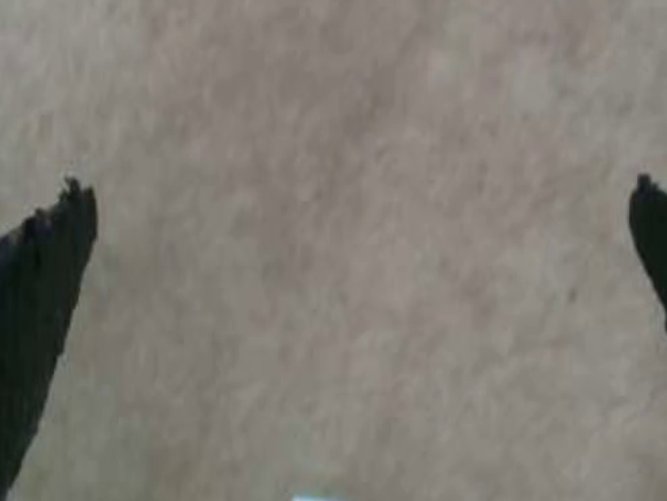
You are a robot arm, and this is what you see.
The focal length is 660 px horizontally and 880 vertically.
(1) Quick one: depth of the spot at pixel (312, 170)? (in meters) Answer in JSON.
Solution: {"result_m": 0.434}
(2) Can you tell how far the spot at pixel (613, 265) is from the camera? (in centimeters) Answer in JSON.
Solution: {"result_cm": 40.7}
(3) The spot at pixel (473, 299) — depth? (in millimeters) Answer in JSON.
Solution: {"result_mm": 394}
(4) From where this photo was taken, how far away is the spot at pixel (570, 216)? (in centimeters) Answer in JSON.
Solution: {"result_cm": 42.2}
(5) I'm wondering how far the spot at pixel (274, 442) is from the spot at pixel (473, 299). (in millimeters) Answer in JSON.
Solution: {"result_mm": 133}
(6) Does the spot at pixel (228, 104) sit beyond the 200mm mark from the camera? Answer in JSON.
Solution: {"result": true}
